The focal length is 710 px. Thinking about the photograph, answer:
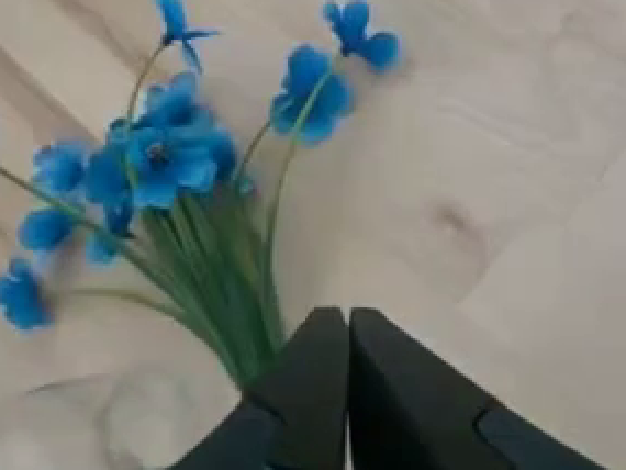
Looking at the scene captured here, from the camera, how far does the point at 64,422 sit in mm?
332

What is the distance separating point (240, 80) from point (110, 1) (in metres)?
0.094

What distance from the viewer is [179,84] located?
0.321 metres

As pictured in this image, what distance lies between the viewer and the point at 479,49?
0.274 meters

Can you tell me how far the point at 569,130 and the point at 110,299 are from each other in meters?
0.213

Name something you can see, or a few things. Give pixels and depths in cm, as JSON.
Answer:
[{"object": "blue flowers", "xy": [154, 163], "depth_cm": 26.6}]

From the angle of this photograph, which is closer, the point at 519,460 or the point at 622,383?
the point at 519,460

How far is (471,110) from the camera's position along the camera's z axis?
27.2 cm

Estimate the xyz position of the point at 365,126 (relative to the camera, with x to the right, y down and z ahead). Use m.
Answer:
(0.021, -0.044, 0.289)

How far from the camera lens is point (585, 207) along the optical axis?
0.829 ft

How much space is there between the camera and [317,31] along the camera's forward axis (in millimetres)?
303

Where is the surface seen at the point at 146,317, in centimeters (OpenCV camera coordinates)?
(-7.7, 3.7, 32.2)

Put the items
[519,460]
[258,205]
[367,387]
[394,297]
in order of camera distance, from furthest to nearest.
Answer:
[258,205] > [394,297] > [367,387] > [519,460]

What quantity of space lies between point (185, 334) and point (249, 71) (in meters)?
0.121

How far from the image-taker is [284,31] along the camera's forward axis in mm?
310

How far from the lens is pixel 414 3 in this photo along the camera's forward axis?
0.941 ft

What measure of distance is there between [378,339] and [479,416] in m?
0.023

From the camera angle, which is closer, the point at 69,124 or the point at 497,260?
the point at 497,260
